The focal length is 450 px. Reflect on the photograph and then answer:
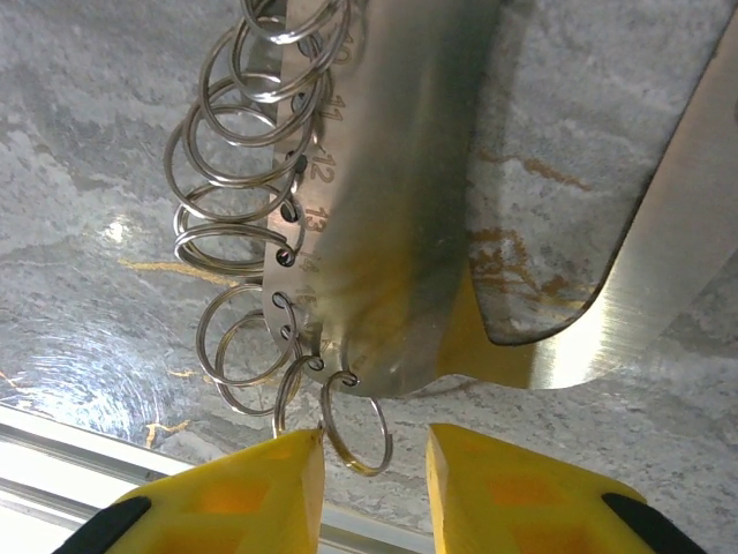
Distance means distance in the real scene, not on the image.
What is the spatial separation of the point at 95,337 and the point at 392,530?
0.322 feet

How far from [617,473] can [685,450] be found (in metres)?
0.01

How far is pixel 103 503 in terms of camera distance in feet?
0.52

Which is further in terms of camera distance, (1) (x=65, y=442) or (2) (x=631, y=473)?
(1) (x=65, y=442)

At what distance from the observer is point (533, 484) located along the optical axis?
7.1 centimetres

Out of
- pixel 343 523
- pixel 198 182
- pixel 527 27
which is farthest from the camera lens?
pixel 343 523

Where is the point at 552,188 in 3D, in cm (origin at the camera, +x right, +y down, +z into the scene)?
(3.2, -1.6, 7.8)

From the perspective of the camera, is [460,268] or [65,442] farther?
[65,442]

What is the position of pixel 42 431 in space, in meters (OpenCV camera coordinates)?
(-0.107, 0.050, 0.146)

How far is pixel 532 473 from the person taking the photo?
71 millimetres

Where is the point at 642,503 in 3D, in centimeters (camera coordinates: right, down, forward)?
(3.7, 3.1, 6.1)

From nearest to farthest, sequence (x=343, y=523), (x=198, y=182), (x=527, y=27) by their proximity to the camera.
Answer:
(x=527, y=27)
(x=198, y=182)
(x=343, y=523)

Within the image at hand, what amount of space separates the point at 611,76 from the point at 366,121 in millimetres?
40

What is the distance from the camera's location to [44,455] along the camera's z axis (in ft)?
0.50

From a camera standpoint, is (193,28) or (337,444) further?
(337,444)

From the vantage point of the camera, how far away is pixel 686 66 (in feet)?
0.22

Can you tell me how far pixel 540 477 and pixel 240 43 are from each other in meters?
0.09

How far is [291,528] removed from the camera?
64 millimetres

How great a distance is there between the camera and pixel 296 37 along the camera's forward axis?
7.5cm

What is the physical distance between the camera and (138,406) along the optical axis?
128 mm

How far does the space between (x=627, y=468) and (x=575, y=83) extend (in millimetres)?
83

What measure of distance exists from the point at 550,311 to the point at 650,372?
0.02 metres

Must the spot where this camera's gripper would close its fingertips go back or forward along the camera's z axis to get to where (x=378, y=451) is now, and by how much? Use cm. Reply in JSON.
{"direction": "forward", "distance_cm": 2.1}

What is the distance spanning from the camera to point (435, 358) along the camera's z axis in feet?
0.32

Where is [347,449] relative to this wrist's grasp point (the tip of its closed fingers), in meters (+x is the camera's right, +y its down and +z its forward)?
(-0.007, 0.009, 0.022)

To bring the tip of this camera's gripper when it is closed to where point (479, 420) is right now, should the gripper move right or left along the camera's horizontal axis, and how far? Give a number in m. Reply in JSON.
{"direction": "right", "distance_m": 0.024}

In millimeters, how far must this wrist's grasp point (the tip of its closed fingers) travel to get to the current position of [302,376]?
26
